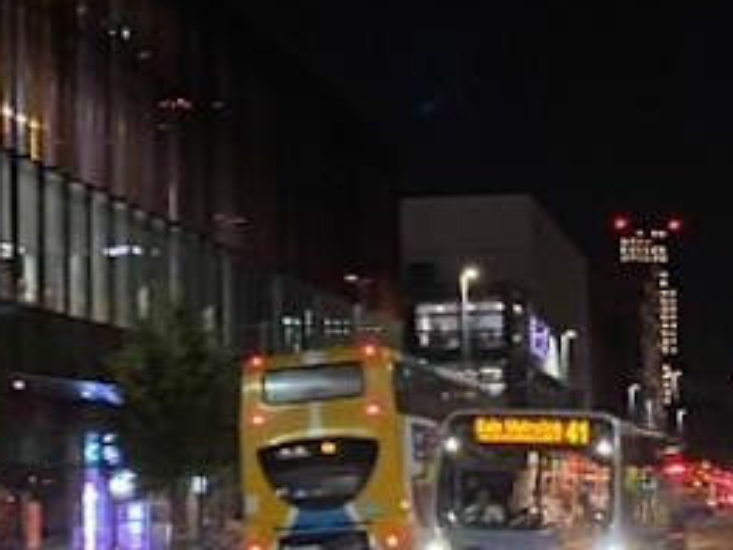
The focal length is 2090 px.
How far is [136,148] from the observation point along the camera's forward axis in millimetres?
54814

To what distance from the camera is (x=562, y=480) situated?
29.6 m

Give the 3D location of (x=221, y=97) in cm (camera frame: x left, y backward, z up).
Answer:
(436, -6283, 535)

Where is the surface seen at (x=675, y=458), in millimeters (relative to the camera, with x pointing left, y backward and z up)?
(-5680, -39576, -3388)

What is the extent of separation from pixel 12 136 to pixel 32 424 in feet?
23.4

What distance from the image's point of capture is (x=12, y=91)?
46176mm

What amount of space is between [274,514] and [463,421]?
4506 mm

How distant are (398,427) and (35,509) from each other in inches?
722

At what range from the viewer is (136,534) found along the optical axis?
56.7 meters

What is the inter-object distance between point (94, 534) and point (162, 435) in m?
7.45

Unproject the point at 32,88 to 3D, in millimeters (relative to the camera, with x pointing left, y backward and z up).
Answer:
(7641, -47484, 4267)

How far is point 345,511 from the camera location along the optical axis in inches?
1304

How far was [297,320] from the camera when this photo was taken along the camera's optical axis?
2786 inches

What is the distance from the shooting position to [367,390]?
33065 millimetres

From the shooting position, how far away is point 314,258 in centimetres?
7342

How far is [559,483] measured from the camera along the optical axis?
29540mm
